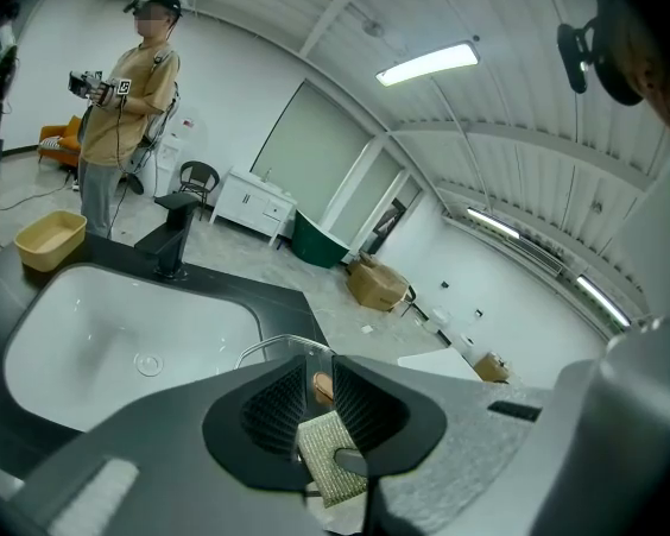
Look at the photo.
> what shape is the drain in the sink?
Round
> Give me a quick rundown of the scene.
The gripper is at a dark countertop with a white sink set into it, and there's a textured, light-colored piece between the jaws. A person in a tan shirt stands past the counter holding a device. Behind are a white cabinet, a black chair, an orange armchair, a green tub and cardboard boxes in a white room with strip lights.
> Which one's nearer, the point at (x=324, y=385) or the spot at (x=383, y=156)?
point at (x=324, y=385)
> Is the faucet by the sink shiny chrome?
No, the faucet is black.
